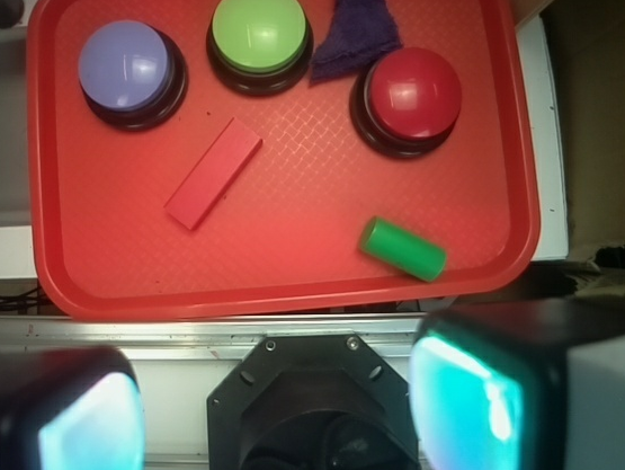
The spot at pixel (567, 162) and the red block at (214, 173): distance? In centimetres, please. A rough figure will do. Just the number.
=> 30
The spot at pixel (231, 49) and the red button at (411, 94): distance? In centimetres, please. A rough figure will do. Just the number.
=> 14
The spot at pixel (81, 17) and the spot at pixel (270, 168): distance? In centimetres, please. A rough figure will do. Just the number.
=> 21
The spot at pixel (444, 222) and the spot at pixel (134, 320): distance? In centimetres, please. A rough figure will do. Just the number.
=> 26
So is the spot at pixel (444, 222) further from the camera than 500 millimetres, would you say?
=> no
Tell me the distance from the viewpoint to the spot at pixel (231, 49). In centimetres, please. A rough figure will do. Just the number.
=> 27
